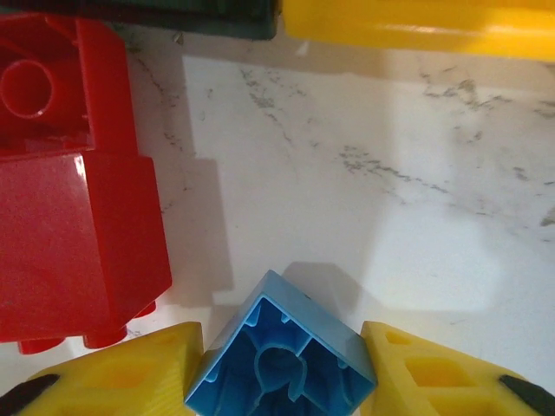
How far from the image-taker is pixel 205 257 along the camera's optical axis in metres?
0.100

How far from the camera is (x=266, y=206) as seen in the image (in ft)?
0.318

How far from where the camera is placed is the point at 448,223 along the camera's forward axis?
0.307ft

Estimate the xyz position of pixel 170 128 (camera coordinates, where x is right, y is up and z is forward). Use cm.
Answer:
(-3.0, 2.3, 9.7)

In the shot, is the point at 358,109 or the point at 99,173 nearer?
the point at 99,173

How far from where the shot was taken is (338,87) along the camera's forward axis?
0.092m

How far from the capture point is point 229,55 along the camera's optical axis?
0.094 meters

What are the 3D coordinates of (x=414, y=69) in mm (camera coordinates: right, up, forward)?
(37, 38, 90)

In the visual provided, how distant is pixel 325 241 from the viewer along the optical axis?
0.097 metres

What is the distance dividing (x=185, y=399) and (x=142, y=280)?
29mm

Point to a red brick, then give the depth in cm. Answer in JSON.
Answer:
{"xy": [78, 234], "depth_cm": 6.9}

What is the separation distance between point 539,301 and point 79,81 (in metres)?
0.132

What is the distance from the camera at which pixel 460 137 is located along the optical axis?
0.299 ft

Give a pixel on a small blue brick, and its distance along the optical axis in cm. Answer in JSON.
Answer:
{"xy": [282, 347], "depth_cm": 7.4}

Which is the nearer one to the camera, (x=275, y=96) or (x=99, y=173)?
(x=99, y=173)

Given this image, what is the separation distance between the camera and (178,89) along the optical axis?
9.6cm

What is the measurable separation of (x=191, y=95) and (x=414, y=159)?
64mm

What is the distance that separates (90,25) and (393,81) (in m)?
0.075
